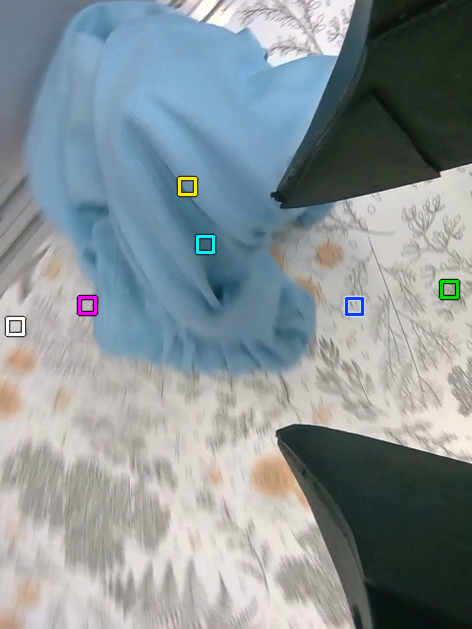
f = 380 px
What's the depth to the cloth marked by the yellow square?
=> about 18.1 centimetres
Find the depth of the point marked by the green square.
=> about 30.9 centimetres
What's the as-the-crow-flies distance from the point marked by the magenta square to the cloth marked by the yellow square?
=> about 16.2 centimetres
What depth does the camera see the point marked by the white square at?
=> about 30.1 centimetres
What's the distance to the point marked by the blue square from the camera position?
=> about 30.8 centimetres
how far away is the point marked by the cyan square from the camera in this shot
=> about 20.2 centimetres
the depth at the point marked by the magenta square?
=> about 30.0 centimetres
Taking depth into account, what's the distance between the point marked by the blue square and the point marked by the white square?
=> about 27.0 centimetres
